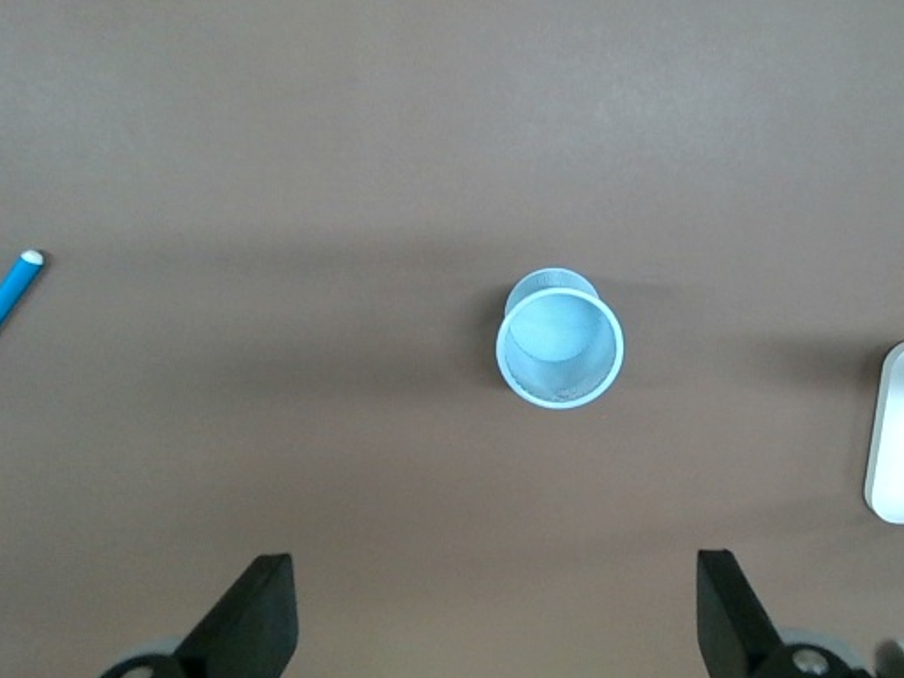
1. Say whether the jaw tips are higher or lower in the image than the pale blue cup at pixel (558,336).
lower
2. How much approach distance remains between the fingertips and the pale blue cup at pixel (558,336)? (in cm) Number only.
41.4
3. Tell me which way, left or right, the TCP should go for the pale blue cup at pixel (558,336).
right
